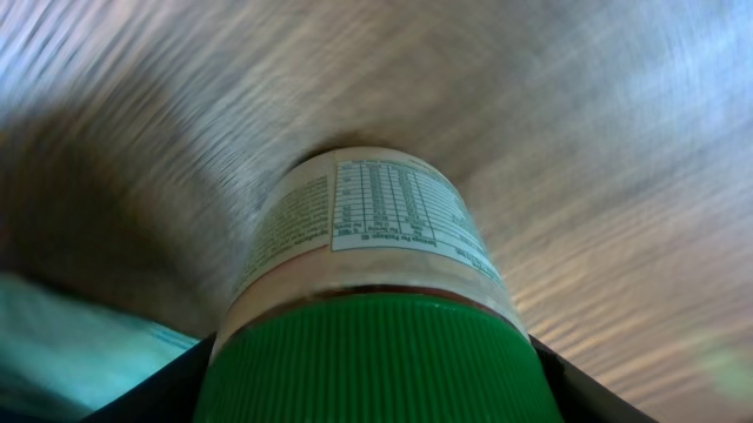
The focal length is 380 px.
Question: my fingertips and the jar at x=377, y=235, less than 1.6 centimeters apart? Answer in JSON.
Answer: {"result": false}

